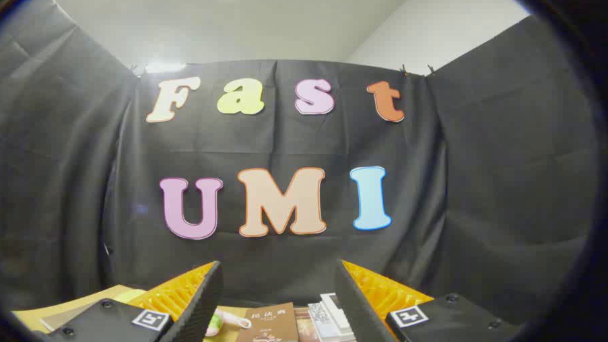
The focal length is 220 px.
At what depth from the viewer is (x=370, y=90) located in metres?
1.158

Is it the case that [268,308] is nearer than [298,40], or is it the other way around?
[268,308]

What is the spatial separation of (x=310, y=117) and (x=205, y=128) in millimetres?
525

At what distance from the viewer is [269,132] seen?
101.3 cm

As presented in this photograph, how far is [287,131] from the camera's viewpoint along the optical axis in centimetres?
102.6

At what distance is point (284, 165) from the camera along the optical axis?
0.977m

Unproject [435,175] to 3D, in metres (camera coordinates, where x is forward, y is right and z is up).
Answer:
(1.010, 0.687, -0.019)

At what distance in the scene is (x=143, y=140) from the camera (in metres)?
0.933

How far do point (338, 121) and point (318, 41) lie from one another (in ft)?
6.942

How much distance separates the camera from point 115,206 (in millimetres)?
782

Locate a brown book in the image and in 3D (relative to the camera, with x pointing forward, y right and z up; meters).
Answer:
(268, 329), at (0.466, -0.086, -0.516)

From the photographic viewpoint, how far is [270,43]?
232.8 cm

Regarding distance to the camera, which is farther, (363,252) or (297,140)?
(297,140)

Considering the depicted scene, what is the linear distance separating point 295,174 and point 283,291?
1.994 feet

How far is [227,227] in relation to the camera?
88.2 centimetres

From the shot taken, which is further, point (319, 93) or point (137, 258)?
point (319, 93)

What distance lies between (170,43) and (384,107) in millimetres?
2529

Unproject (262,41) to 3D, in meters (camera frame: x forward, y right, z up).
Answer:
(2.266, -0.468, 1.855)
